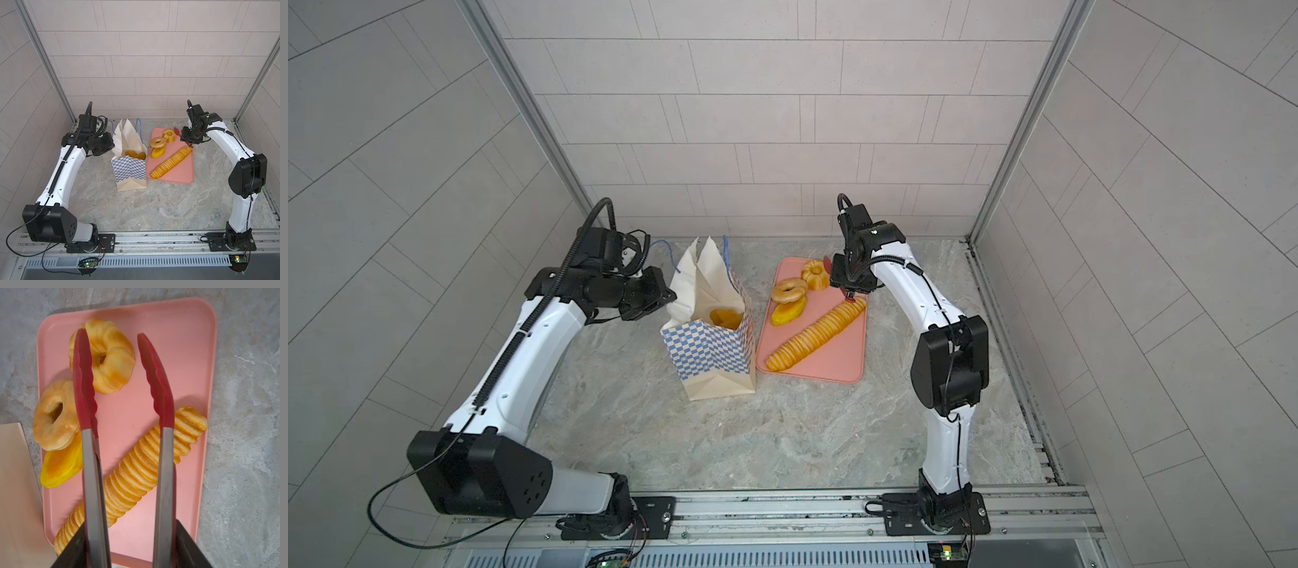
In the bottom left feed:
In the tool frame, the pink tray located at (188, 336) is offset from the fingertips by 0.075 m right, 0.106 m up and 0.185 m forward.
